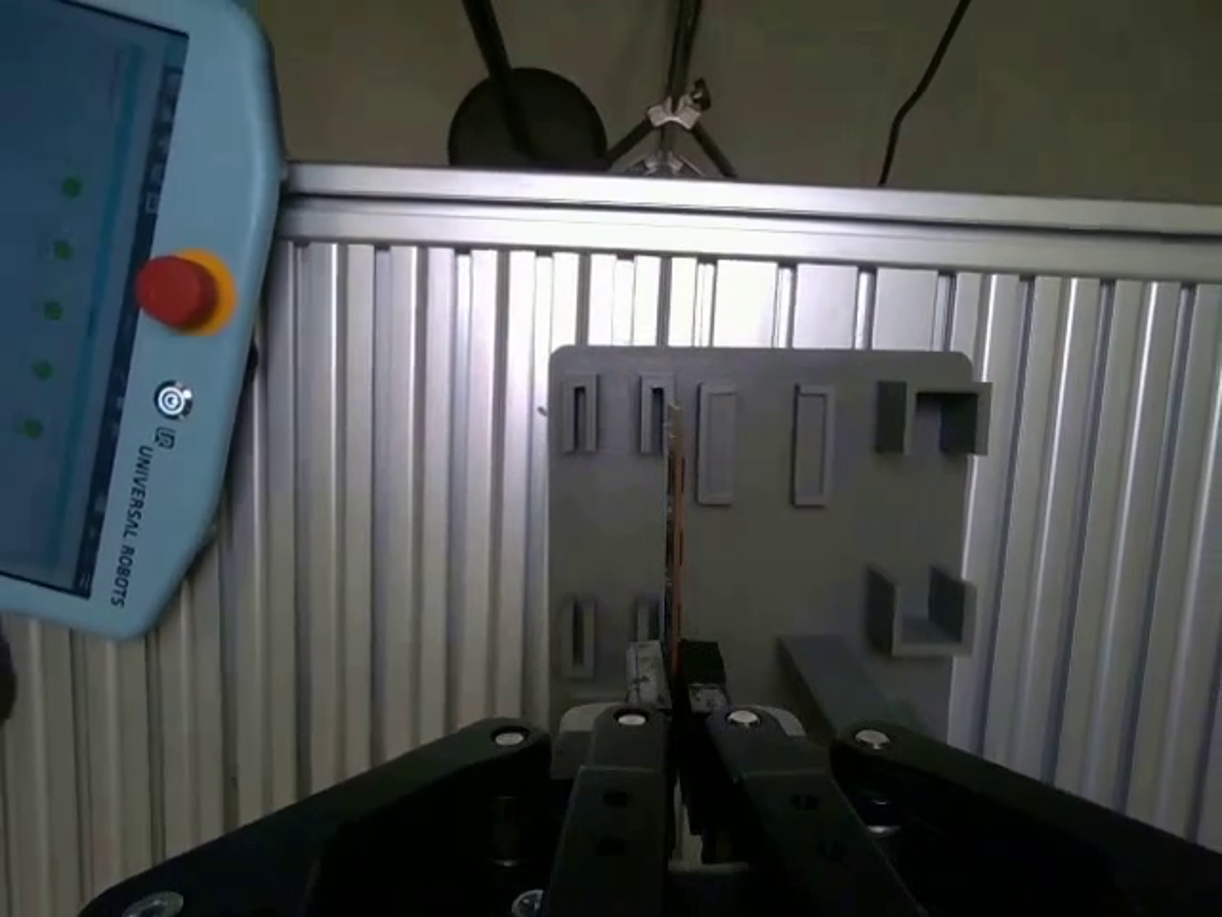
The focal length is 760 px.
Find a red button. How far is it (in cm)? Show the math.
Pixel: (176, 287)
Endpoints: (161, 322), (191, 262)
Apparent size = sqrt((191 - 161)^2 + (322 - 262)^2) = 67 px
True size: about 2.8 cm
Distance from the camera = focal length * true size / apparent size = 760 * 2.8 / 67 = 31.8 cm
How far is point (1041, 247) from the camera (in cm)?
36.8
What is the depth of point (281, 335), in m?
0.374
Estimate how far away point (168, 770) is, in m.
0.399
